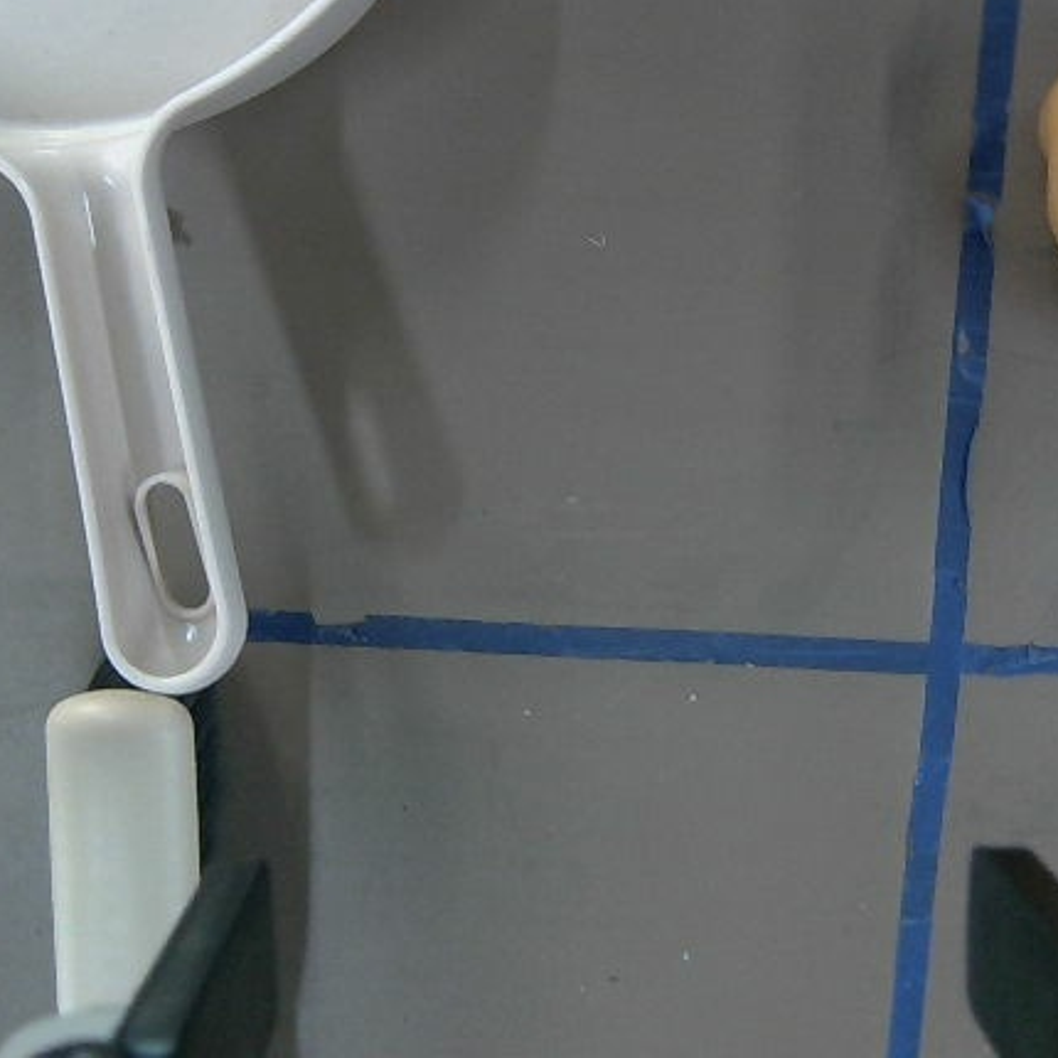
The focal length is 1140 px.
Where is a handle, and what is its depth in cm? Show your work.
Location: (136, 306)
Edge pixels: (77, 144), (178, 693)
Apparent size = sqrt((178 - 77)^2 + (693 - 144)^2) = 558 px
True size: about 12.8 cm
Depth = focal length * true size / apparent size = 1140 * 12.8 / 558 = 26.2 cm
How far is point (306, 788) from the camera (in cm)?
35.4
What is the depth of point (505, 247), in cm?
32.7
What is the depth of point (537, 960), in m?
0.36
